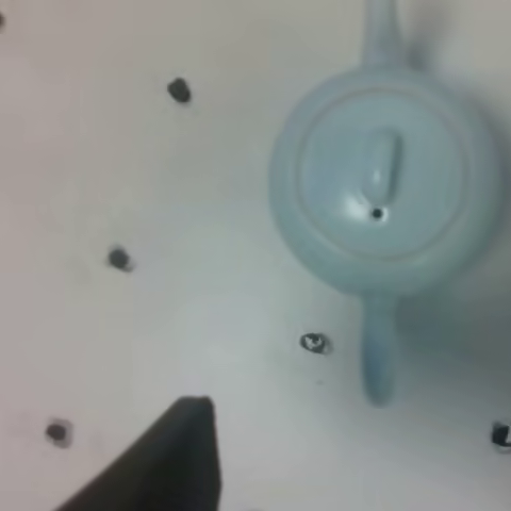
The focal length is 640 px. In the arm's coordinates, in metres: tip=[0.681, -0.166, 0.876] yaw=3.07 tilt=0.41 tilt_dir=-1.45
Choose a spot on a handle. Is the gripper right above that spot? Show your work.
Handle: pixel (378, 343)
Spot straight below the gripper: (375, 342)
Gap right in the image ≈ 0.001 m
Gap up in the image ≈ -0.001 m
Image right, in the arm's axes = (cos(yaw), sin(yaw)) = (cos(3.07), sin(3.07)) = (-0.997, 0.072)
Image up, in the arm's axes = (-sin(yaw), cos(yaw)) = (-0.072, -0.997)
Move = gap right · image right + gap up · image up = 0.001 · (-0.997, 0.072) + (-0.001) · (-0.072, -0.997) = (-0.001, 0.001) m
Goal = tip + move = (0.681, -0.166) + (-0.001, 0.001) = (0.680, -0.165) m
Distance to move = √((-0.001)² + 0.001²) = 0.001 m
Lined up (within 0.02 m)? 0.001 < 0.02, so yes
